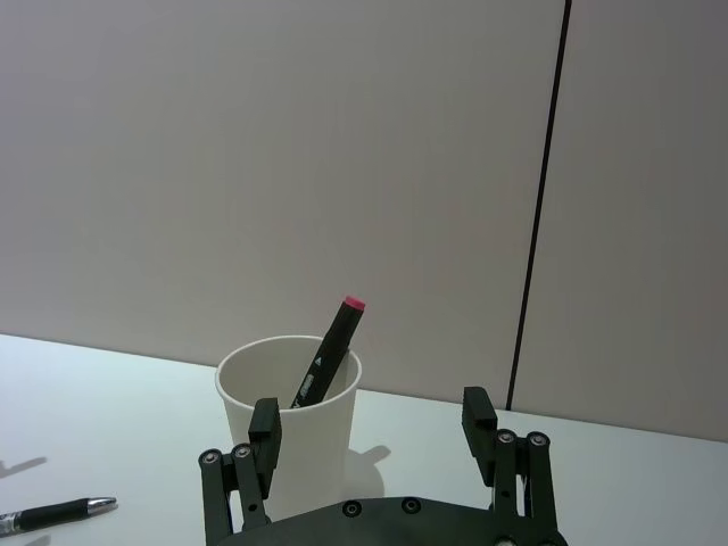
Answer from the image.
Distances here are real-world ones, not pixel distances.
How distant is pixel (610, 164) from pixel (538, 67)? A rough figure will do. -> About 0.09 meters
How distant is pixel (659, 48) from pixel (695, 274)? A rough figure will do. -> About 0.17 meters
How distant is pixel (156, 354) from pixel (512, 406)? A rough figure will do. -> About 0.38 meters
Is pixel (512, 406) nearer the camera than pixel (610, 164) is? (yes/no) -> No
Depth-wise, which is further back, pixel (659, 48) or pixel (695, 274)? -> Pixel (695, 274)
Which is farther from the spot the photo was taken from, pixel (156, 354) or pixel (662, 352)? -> Pixel (156, 354)
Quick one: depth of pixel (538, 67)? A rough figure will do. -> About 0.32 meters
